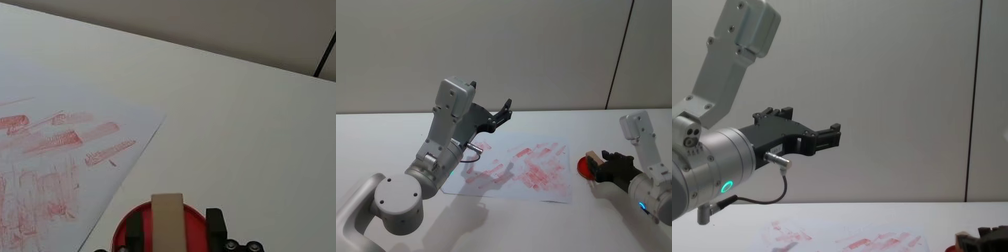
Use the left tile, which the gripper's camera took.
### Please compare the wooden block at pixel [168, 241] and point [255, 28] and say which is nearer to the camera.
the wooden block at pixel [168, 241]

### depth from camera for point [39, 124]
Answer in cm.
26.7 cm

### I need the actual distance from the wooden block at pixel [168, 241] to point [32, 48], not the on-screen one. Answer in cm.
25.2 cm

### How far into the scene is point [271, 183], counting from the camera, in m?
0.243 m

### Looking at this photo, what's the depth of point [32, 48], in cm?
32.8 cm

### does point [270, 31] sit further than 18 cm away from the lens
yes

